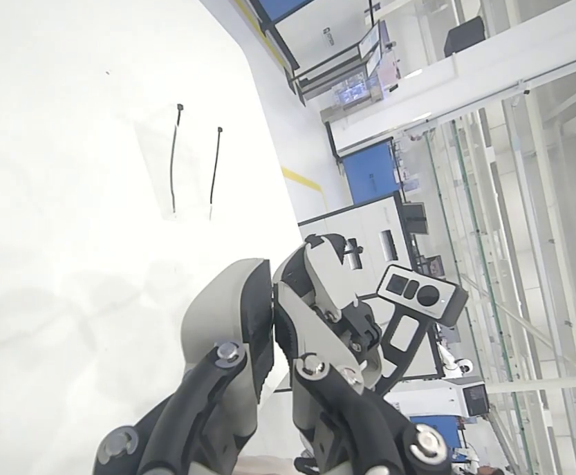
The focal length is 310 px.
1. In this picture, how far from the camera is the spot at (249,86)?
56.6 centimeters
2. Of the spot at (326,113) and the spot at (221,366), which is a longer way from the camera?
the spot at (326,113)
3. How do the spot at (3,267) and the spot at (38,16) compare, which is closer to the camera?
the spot at (3,267)
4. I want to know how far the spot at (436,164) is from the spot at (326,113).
182.3 centimeters
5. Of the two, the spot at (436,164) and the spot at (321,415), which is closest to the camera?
the spot at (321,415)
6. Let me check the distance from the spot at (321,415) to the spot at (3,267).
18.0 centimeters
